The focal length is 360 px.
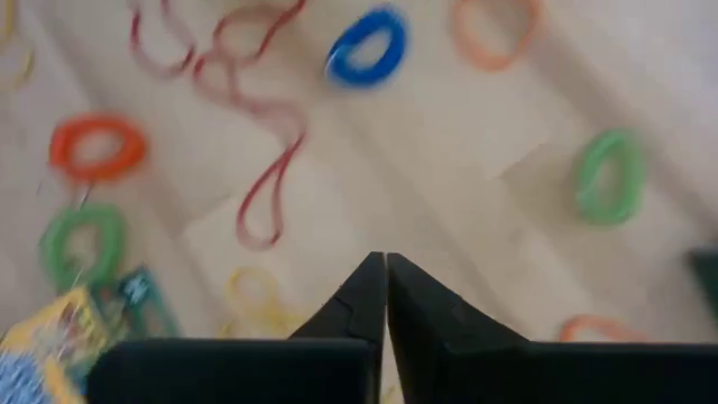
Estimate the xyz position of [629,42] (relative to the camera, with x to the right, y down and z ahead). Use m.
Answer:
(0.179, -0.107, 0.235)

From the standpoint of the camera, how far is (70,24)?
25.0 centimetres

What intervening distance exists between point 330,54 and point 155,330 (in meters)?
0.20

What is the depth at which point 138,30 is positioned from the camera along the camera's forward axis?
24.7 cm

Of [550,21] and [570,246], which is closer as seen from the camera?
[570,246]

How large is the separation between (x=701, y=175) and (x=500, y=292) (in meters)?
0.14

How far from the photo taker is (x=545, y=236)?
217 millimetres

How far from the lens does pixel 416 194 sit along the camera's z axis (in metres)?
0.22

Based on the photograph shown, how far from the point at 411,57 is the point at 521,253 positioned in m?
0.14

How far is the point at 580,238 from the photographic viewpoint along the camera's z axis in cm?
21.7

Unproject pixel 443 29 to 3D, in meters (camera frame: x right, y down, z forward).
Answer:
(0.059, -0.117, 0.240)

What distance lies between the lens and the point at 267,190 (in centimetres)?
22.7

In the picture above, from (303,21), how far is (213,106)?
8.3 centimetres

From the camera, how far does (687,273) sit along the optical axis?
0.21 meters

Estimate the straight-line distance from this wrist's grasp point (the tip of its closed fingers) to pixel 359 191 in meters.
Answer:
0.12

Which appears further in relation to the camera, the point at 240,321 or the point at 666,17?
the point at 666,17

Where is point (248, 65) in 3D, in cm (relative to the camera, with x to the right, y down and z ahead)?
(-7.1, -9.3, 24.0)

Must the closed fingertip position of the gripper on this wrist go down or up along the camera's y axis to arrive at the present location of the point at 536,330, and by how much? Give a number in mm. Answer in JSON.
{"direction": "down", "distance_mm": 54}

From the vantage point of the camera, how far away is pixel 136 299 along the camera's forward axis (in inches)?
8.58

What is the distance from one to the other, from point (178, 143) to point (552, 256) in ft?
0.80

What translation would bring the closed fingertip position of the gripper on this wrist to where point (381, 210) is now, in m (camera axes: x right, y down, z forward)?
(0.006, -0.015, 0.114)

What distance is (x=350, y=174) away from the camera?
22.7cm

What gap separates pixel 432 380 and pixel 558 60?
24.4 centimetres

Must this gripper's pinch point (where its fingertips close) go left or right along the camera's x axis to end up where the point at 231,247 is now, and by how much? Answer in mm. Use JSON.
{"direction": "left", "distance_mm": 87}

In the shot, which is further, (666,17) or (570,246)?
(666,17)
